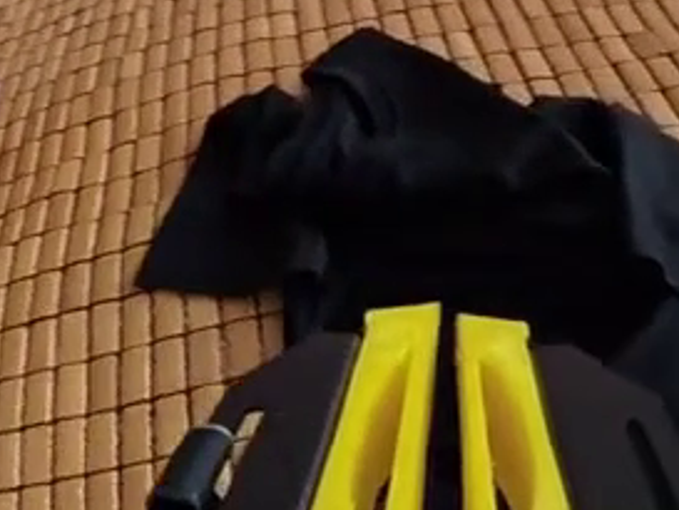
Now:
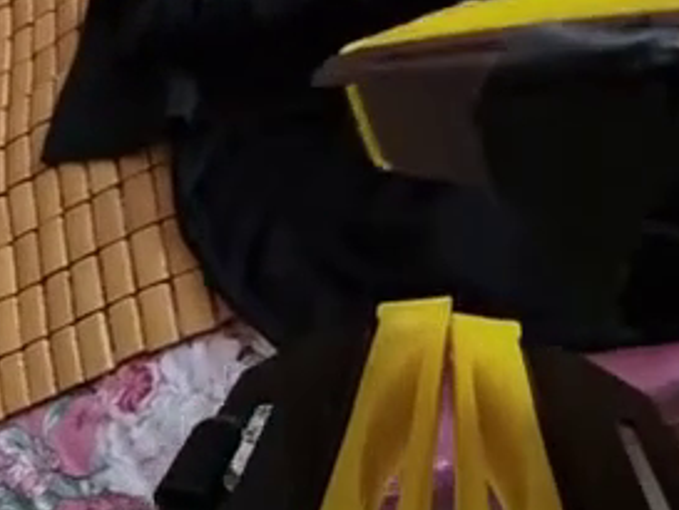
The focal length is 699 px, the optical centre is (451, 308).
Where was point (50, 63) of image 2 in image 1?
[152, 186]
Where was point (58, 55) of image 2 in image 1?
[162, 181]
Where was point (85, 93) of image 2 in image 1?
[191, 225]
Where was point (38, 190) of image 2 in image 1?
[125, 313]
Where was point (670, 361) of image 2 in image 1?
out of view
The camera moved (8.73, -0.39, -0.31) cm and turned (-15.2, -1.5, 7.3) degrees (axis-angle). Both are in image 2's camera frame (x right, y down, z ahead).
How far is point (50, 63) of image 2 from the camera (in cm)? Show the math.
Same point in image 1: (152, 186)
Lens distortion: too large to triangulate
Depth ≈ 53.0 cm
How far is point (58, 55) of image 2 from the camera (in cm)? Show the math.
Same point in image 1: (162, 181)
Lens distortion: too large to triangulate
Depth ≈ 52.9 cm
